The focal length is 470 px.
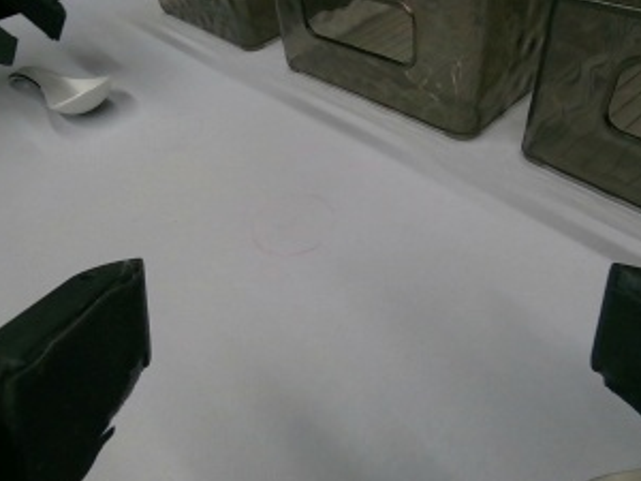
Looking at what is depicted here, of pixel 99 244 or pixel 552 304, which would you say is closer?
pixel 552 304

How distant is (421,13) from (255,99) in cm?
12.5

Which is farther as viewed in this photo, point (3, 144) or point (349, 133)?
point (3, 144)

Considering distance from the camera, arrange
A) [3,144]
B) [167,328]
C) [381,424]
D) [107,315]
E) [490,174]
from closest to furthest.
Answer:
[107,315]
[381,424]
[167,328]
[490,174]
[3,144]

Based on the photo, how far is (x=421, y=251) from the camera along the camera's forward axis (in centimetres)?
19.3

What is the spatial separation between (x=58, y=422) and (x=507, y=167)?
0.208 metres

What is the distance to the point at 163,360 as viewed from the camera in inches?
6.94

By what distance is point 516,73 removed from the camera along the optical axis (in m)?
0.232

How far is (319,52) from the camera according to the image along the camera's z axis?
0.918 ft

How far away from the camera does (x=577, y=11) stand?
6.54 inches

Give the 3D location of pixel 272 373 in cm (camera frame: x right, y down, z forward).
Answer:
(-1.7, 4.7, 16.6)

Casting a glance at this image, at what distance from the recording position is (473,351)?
6.29 inches

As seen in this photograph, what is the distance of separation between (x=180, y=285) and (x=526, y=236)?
0.147 meters

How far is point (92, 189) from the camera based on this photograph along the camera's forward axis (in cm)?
25.8

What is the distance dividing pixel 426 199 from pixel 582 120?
7.0cm

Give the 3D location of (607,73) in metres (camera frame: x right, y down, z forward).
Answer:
(0.106, -0.062, 0.170)

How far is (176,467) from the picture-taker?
149 mm

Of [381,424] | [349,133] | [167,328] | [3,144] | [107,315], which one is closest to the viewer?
[107,315]

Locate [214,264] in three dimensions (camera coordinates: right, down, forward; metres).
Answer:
(-0.047, 0.010, 0.206)

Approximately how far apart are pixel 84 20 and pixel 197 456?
1.476 feet

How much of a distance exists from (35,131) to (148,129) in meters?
0.087

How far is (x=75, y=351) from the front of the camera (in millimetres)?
67

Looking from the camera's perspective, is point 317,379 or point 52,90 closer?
point 317,379
